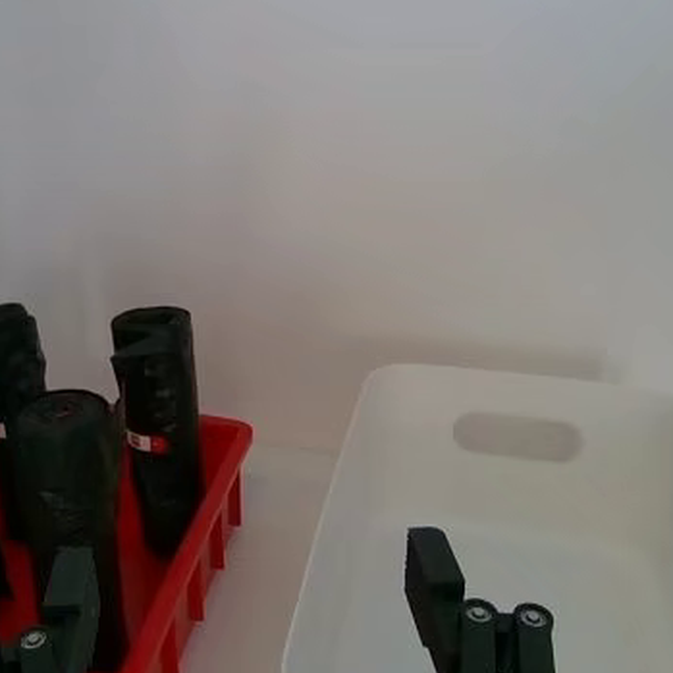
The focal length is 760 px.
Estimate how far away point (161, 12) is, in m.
0.528
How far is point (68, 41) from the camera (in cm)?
55.4
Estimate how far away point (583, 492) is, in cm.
48.2
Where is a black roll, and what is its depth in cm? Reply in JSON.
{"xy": [68, 454], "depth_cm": 32.7}
